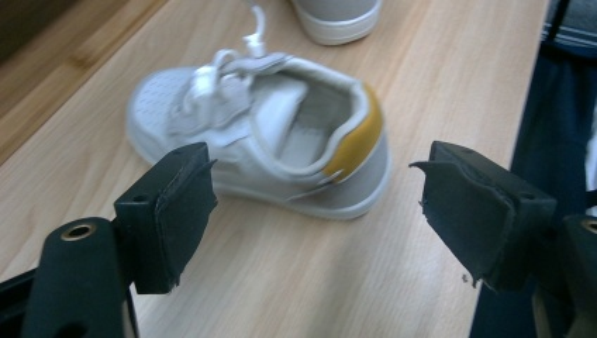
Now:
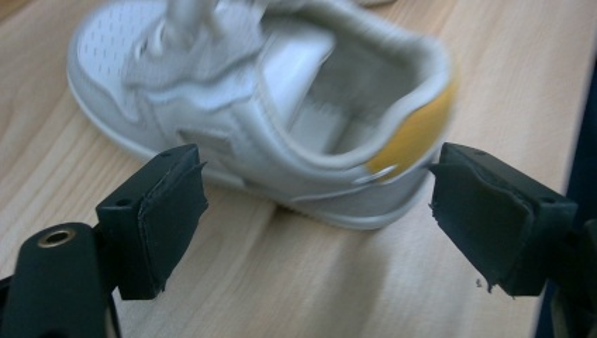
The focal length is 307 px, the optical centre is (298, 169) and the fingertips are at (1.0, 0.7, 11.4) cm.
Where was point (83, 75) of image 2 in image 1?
[137, 128]
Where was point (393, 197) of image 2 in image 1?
[357, 191]
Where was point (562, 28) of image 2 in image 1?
[505, 43]
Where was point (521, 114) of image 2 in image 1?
[473, 118]
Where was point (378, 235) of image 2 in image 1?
[357, 223]
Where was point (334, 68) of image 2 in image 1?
[313, 103]
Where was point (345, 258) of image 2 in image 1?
[334, 243]
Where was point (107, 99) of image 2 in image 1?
[155, 144]
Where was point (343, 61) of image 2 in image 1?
[318, 98]
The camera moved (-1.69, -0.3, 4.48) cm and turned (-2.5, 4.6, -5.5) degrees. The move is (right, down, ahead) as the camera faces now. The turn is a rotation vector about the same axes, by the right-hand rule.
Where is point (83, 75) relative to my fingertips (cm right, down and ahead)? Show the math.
Match in image 1: (137, 128)
Lens distortion: small
Corrected for the turn = (137, 128) rotated by (2.5, -4.6, 5.5) degrees = (108, 95)
Parallax in x = 108 - 83 = 25 px
Pixels from centre = 108 - 298 = -190 px
Depth = (focal length · move right - pixels from centre · move ahead) / parallax = (307 · (-1.69) - (-190) · 4.48) / 25 = (-518.83 - (-851.2)) / 25 = 332.37 / 25 = 13.3 cm
Right of the camera = (x - centre x) · depth / focal length = (83 - 298) · 13.3 / 307 = -9.3 cm
Down from the camera = (y - centre y) · depth / focal length = (75 - 169) · 13.3 / 307 = -4.1 cm
From the fingertips = (right, down, depth) - fingertips = (-9.3, -4.1, 13.3) - (1.0, 0.7, 11.4) = (-10.3, -4.8, 1.9) cm
If I closed now, would that point be between the fingertips? no
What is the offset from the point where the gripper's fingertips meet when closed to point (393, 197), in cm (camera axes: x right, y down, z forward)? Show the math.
Match in image 1: (357, 191)
Lens distortion: small
Corrected for the turn = (357, 191) rotated by (2.5, -4.6, 5.5) degrees = (330, 182)
Parallax in x = 330 - 393 = -63 px
Pixels from centre = 330 - 298 = 32 px
Depth = (focal length · move right - pixels from centre · move ahead) / parallax = (307 · (-1.69) - 32 · 4.48) / (-63) = (-518.83 - 143.36) / (-63) = -662.19 / (-63) = 10.5 cm
Right of the camera = (x - centre x) · depth / focal length = (393 - 298) · 10.5 / 307 = 3.2 cm
Down from the camera = (y - centre y) · depth / focal length = (197 - 169) · 10.5 / 307 = 1.0 cm
From the fingertips = (right, down, depth) - fingertips = (3.2, 1.0, 10.5) - (1.0, 0.7, 11.4) = (2.2, 0.3, -0.9) cm
If I closed now, would that point be between the fingertips? maybe
